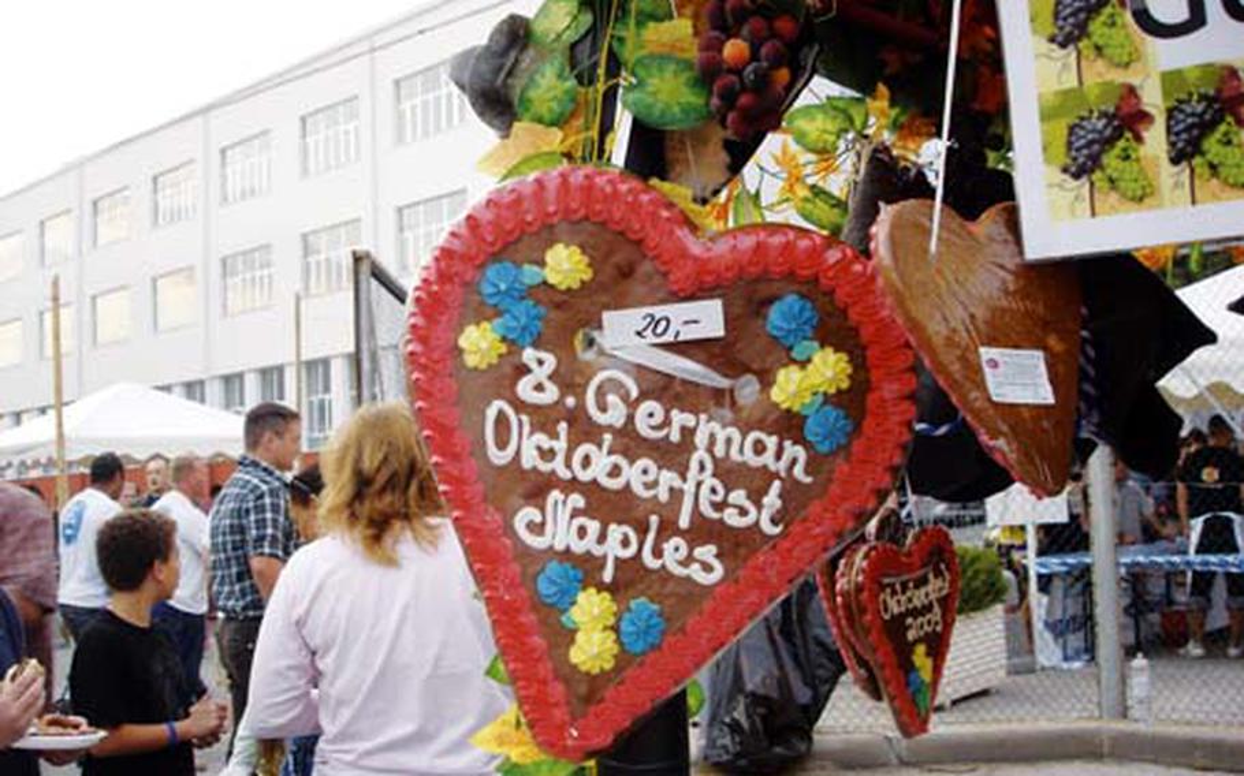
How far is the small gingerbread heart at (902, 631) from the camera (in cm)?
212.3
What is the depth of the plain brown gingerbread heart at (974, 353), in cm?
156.2
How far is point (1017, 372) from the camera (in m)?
1.586
